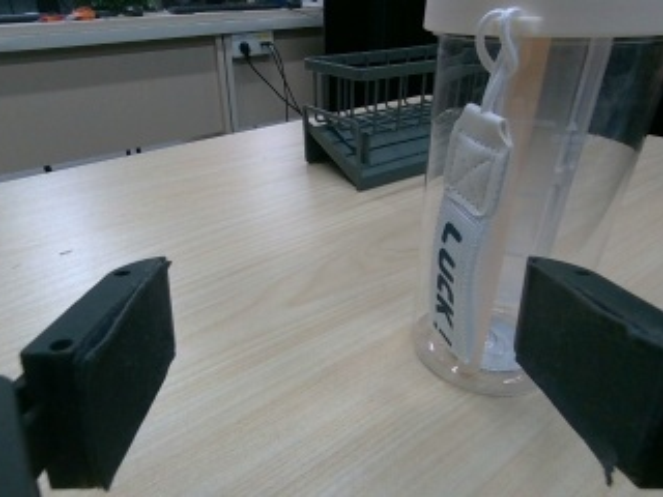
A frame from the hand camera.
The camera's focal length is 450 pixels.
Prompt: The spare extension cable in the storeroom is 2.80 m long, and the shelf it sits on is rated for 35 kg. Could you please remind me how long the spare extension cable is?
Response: The spare extension cable is 2.80 m long.

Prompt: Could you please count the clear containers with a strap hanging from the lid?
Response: There is one clear container with a strap hanging from its lid.

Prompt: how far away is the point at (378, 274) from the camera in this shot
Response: Approx. 29.0cm

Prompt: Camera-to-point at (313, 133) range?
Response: Approx. 45.0cm

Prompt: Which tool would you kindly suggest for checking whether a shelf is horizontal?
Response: A spirit level

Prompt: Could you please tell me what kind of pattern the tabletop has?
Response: Light wood grain

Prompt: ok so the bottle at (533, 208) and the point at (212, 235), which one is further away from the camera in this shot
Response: The point at (212, 235)

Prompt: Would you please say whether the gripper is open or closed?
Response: The gripper is open.

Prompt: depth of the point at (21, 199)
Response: Approx. 39.0cm

